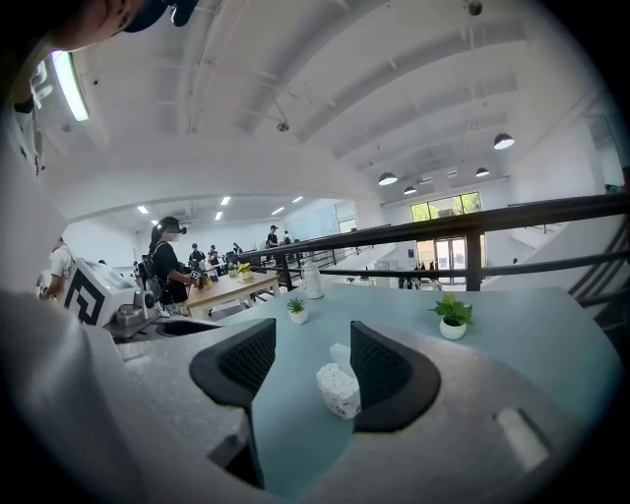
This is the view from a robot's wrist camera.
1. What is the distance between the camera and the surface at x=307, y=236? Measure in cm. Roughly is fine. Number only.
553
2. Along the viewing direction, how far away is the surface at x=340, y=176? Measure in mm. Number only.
4468
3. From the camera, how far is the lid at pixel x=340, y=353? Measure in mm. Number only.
206
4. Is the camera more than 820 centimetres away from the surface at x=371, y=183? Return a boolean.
False
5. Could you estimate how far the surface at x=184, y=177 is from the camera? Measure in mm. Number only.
1985
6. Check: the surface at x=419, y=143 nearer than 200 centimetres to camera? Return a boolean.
False
